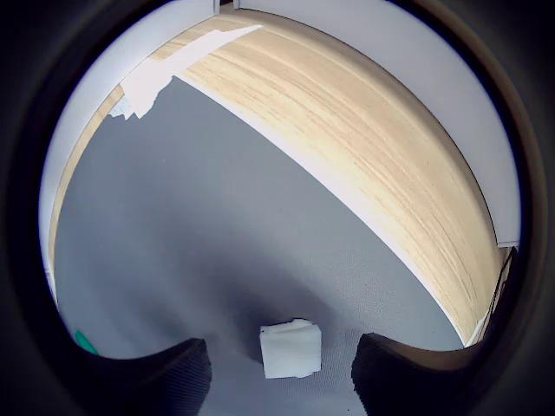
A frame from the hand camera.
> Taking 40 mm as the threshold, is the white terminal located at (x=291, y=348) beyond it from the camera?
yes
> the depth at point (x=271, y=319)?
Point (x=271, y=319) sits about 95 mm away.
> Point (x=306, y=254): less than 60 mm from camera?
no
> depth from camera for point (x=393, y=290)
Roughly 100 mm.
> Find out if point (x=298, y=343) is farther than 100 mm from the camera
no
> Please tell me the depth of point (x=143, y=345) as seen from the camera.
Approximately 88 mm.
